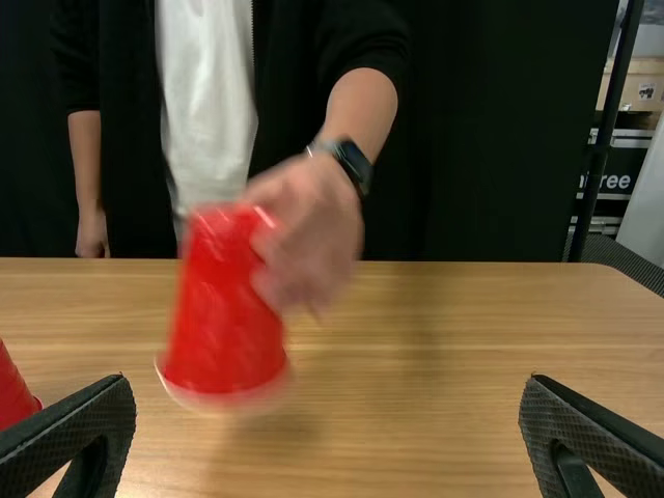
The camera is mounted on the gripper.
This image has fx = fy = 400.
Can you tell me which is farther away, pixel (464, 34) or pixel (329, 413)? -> Pixel (464, 34).
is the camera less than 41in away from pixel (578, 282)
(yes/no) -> Yes.
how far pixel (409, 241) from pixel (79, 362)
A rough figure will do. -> 25in.
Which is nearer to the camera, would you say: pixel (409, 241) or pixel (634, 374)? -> Pixel (634, 374).
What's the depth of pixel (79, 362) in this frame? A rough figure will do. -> 16in.
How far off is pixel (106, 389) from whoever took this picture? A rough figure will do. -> 3in.
